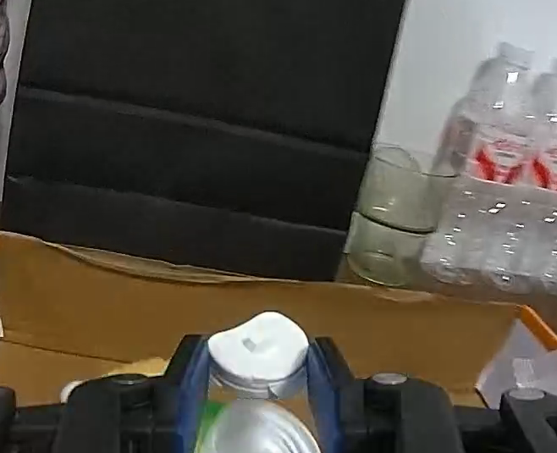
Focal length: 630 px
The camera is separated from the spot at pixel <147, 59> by 41 cm.
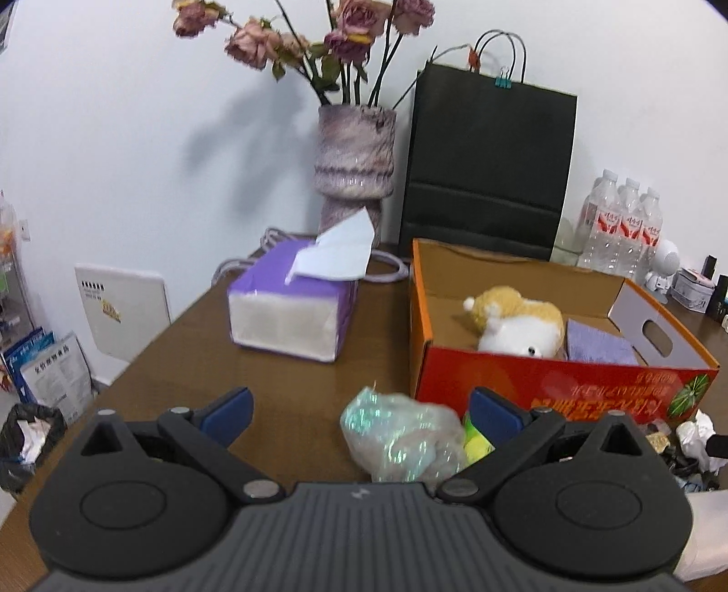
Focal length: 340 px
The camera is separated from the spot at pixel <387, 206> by 61 cm.
